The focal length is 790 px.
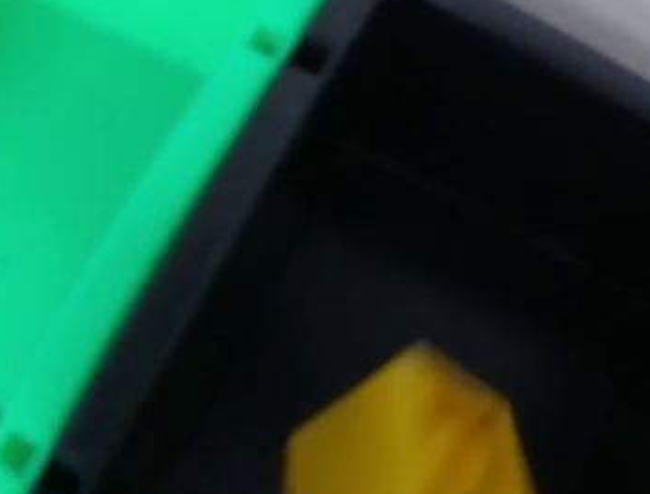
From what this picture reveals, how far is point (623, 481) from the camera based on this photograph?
170 millimetres

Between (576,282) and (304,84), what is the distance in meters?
0.11

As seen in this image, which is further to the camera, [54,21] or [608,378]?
[54,21]

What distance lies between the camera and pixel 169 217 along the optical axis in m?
0.13

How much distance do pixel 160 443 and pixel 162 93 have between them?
0.11 metres

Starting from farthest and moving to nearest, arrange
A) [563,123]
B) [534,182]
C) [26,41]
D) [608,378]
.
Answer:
[26,41], [608,378], [534,182], [563,123]

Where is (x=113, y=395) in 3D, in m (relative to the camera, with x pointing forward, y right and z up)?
(0.124, -0.035, -0.024)

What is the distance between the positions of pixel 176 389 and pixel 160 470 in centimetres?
3.3

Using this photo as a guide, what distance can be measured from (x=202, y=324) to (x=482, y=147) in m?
0.08

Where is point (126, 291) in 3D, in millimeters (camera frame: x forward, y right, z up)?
(130, -34, -7)

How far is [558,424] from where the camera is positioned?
0.20 m

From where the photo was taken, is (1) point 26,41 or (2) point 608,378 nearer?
(2) point 608,378

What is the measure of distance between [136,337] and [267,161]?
3.9 cm

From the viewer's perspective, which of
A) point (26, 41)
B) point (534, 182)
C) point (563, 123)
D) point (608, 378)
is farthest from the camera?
point (26, 41)

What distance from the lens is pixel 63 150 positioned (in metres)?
0.22

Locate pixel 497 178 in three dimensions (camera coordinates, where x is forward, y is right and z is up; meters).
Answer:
(0.193, 0.043, 0.017)

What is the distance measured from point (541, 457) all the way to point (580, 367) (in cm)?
2.8

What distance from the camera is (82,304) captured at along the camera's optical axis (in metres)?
0.13

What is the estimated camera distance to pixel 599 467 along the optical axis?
0.19 m

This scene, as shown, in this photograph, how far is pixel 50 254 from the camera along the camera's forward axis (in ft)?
0.68

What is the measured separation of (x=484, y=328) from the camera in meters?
0.21

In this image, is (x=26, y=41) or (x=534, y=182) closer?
(x=534, y=182)

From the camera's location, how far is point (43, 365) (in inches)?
4.90
